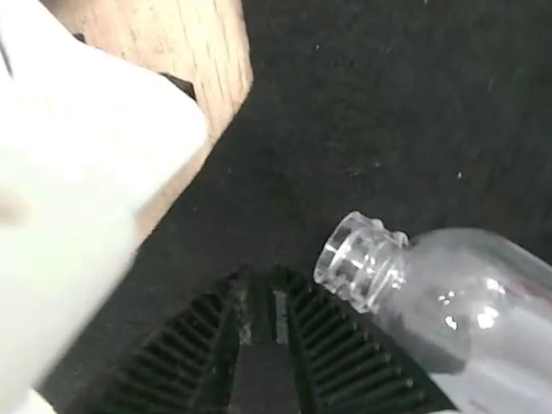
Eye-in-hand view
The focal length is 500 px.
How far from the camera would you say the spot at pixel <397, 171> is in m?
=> 0.133
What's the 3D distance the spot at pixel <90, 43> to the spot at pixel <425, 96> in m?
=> 0.084
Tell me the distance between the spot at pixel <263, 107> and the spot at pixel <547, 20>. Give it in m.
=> 0.070
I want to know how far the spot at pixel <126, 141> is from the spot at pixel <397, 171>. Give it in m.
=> 0.070
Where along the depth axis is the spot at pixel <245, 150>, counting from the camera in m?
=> 0.134
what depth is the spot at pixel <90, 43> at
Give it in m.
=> 0.123
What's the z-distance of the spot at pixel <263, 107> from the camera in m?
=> 0.129
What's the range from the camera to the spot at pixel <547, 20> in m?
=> 0.114
